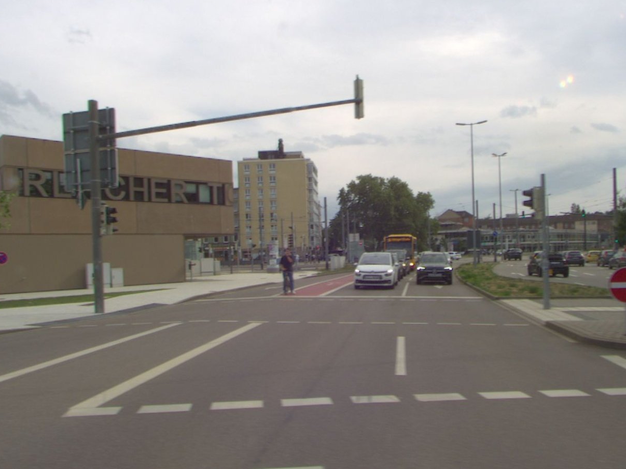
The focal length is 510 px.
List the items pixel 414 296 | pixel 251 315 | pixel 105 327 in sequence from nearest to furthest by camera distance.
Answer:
1. pixel 105 327
2. pixel 251 315
3. pixel 414 296

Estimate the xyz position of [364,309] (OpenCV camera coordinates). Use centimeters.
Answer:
(145, 201, 1408)

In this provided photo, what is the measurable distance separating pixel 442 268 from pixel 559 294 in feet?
27.1

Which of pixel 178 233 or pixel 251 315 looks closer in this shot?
pixel 251 315

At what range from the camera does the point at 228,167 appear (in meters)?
33.6

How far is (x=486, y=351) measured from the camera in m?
7.83

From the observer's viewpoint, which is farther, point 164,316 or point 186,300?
point 186,300

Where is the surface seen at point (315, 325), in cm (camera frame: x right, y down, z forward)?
(6, 191, 1096)

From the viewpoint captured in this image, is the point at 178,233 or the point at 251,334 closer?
the point at 251,334

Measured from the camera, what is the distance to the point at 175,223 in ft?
102

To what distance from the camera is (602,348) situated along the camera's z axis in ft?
26.0

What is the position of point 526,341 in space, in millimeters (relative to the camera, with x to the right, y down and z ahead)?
(3715, 1798, 8679)

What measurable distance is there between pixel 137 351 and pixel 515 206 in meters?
62.0

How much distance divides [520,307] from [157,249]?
72.2 feet

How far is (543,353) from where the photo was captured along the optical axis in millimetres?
7655

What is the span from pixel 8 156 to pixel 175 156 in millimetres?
8751

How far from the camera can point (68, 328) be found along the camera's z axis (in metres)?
11.8

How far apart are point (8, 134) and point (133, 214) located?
23.0 ft

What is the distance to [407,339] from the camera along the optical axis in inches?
354

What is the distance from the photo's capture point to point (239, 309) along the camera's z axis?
46.7ft

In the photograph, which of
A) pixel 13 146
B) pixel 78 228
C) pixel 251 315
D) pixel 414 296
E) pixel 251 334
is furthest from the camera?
pixel 78 228

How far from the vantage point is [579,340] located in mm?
8557

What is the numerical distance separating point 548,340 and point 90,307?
1390 centimetres
